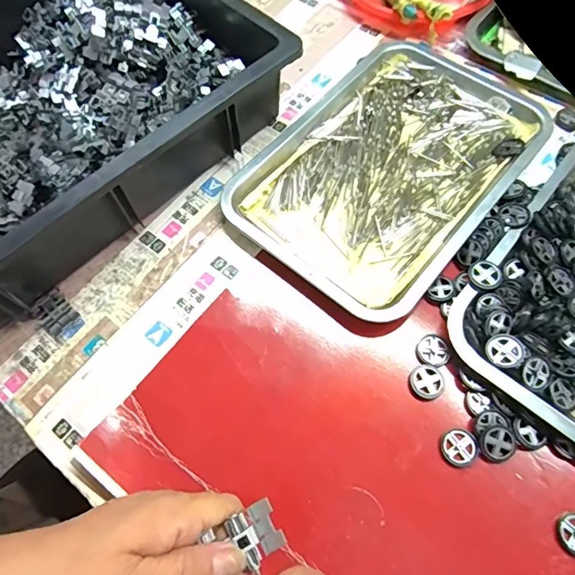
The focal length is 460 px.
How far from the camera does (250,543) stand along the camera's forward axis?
251mm

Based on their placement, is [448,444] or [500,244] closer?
[448,444]

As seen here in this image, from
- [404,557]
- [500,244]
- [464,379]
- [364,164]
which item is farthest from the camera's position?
[364,164]

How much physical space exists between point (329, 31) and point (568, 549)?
587 millimetres

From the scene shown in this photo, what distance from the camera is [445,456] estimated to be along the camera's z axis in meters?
0.350

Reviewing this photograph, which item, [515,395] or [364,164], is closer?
[515,395]

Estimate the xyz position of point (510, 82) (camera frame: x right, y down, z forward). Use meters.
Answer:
(0.252, -0.232, 0.517)

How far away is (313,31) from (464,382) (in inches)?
18.41

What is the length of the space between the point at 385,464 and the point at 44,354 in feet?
1.000

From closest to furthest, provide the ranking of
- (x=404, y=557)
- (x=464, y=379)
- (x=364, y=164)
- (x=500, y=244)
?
(x=404, y=557) → (x=464, y=379) → (x=500, y=244) → (x=364, y=164)

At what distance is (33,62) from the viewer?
1.628 ft

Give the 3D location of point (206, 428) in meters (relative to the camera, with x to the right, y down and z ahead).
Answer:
(-0.065, 0.112, 0.365)

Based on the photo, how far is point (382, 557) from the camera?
325 mm

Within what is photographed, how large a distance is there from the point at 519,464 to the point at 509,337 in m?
0.097

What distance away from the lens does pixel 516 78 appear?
19.79 inches

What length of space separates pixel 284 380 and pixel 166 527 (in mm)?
164

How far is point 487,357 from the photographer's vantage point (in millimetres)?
365

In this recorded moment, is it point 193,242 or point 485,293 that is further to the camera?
point 193,242

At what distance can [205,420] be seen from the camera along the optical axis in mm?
367

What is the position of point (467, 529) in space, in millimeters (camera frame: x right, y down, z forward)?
(130, 175, 331)

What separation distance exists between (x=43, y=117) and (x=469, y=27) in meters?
0.493

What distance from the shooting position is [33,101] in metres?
0.486

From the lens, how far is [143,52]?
492 millimetres
